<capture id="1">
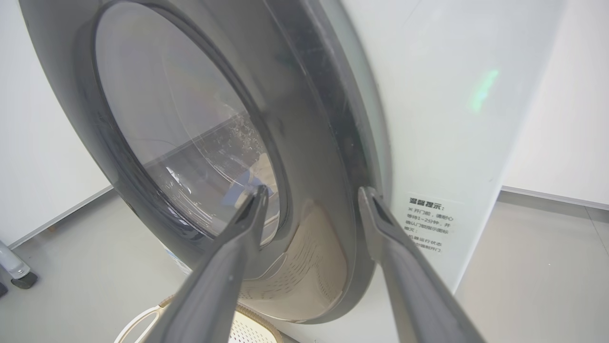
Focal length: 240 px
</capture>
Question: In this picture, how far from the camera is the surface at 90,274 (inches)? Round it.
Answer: 25

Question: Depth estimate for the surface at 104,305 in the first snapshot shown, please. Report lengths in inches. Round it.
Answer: 22

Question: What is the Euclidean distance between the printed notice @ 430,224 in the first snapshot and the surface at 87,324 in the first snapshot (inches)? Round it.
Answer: 30

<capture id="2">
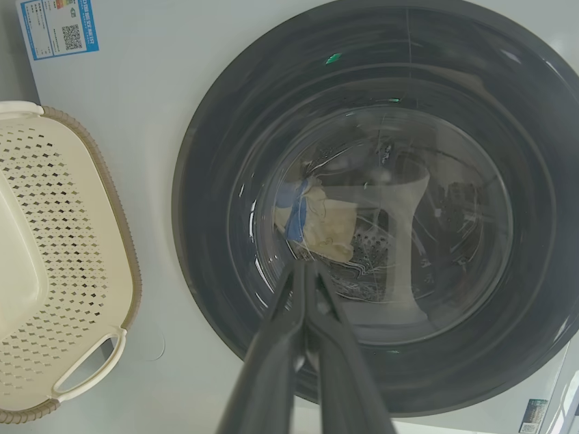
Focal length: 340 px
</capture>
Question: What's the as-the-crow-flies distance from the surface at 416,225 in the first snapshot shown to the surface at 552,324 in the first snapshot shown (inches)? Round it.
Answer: 23

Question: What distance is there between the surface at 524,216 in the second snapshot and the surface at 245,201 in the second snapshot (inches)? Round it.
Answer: 11

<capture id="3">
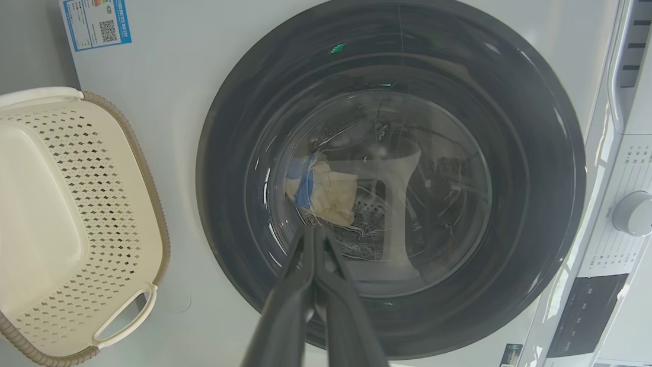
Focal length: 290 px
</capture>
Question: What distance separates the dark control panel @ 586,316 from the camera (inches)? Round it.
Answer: 15

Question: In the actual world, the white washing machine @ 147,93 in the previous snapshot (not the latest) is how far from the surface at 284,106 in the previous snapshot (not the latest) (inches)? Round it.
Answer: 5

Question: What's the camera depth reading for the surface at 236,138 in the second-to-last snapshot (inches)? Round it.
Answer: 13

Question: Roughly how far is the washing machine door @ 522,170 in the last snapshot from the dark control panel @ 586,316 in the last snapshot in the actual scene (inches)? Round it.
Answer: 9

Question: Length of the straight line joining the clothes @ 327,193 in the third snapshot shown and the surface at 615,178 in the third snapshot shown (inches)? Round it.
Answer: 12

